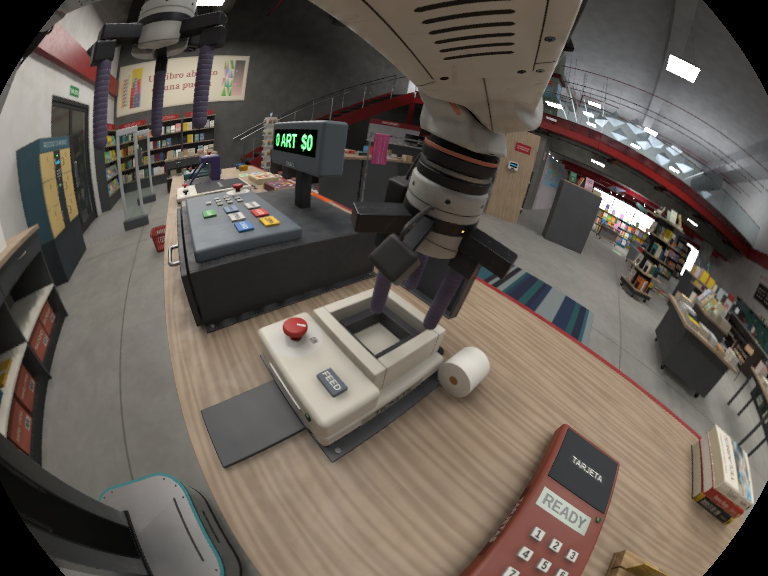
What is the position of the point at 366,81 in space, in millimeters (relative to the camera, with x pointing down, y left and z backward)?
(-7944, 673, -7744)

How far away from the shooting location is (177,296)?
1.420ft

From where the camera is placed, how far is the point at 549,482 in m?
0.209

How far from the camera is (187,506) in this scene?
46.1 centimetres

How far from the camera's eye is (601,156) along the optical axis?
5319mm

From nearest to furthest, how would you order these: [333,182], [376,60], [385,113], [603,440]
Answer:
[603,440] < [333,182] < [376,60] < [385,113]

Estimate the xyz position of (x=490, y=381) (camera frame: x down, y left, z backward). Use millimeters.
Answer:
(158, -180, -393)

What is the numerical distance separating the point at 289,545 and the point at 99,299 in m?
2.816

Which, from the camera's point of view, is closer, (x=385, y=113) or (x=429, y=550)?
(x=429, y=550)

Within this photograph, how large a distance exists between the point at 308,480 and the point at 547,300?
3014 mm

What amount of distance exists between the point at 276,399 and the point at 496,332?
43.5cm

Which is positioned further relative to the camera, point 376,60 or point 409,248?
point 376,60

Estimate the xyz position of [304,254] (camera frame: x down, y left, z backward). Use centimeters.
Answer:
(-6.3, 14.9, -46.6)

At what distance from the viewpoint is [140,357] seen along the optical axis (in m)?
1.113

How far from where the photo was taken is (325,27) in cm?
542.9

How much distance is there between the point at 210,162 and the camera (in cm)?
119.1

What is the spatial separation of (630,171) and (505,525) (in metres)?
9.798

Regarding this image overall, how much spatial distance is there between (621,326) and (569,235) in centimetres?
295.1

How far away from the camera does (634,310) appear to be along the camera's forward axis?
2.824 meters

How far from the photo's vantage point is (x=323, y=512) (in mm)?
199

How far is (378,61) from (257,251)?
37.083 feet

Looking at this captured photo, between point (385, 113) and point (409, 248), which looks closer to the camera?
point (409, 248)

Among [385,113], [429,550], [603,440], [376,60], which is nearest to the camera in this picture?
[429,550]
